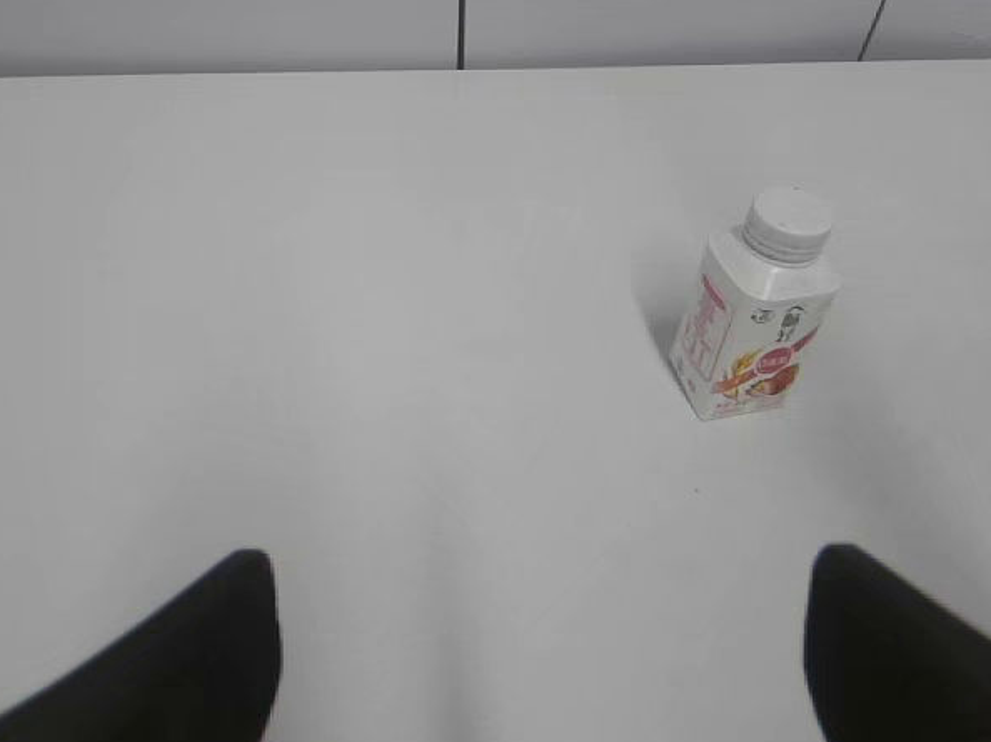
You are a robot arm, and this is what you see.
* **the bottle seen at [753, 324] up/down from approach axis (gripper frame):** Down 1.4 inches
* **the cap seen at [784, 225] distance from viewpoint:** 13.3 inches
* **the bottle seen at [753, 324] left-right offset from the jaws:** Right 3.7 inches
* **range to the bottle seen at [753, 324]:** 14.2 inches
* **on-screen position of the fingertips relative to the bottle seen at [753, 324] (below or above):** Below
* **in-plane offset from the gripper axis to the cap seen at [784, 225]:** Right 4.0 inches and up 0.4 inches
